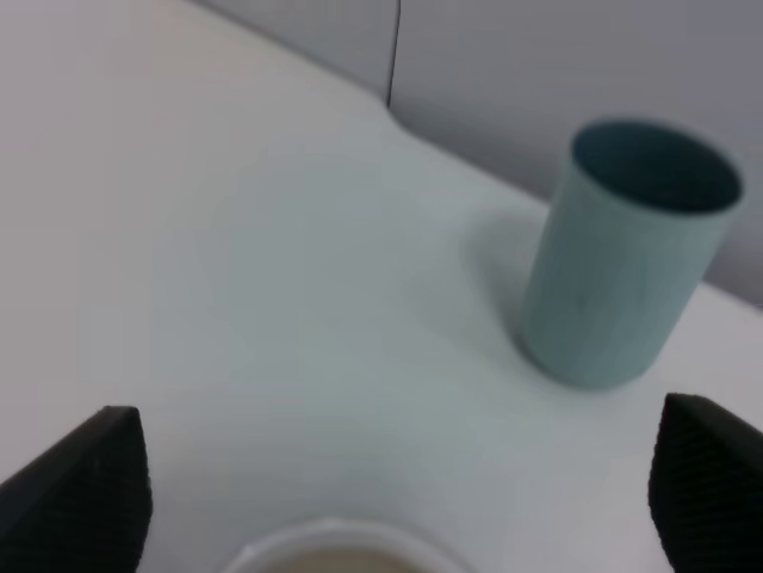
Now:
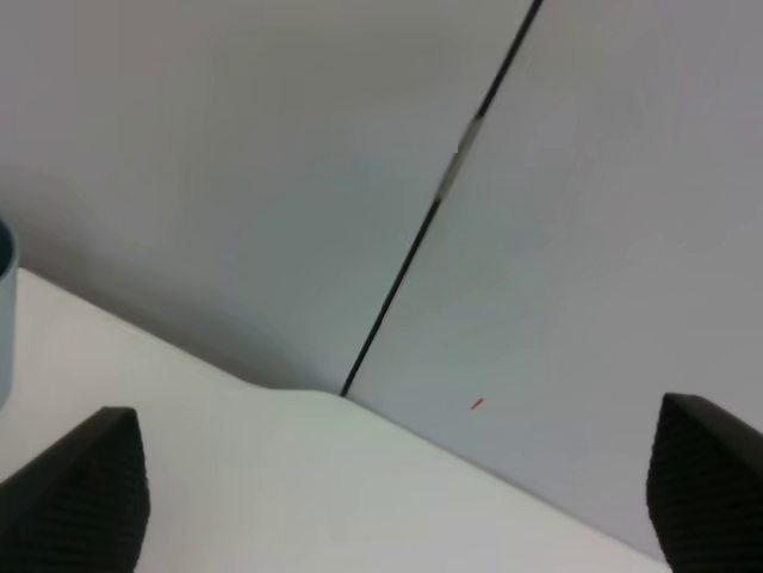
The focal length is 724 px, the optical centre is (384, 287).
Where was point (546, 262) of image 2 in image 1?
out of view
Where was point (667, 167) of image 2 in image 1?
out of view
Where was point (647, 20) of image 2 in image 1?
out of view
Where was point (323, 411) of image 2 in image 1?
out of view
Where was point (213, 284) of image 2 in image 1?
out of view
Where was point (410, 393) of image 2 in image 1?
out of view
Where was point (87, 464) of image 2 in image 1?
on the gripper
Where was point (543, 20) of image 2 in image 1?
out of view
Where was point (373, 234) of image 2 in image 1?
out of view
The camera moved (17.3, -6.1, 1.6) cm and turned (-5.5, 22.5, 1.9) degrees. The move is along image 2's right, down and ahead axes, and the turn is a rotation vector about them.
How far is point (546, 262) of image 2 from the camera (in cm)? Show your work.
Match in image 1: out of view, so can't triangulate
Estimated depth ~ 38.2 cm
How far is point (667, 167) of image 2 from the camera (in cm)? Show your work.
Match in image 1: out of view, so can't triangulate
Estimated depth ~ 33.6 cm
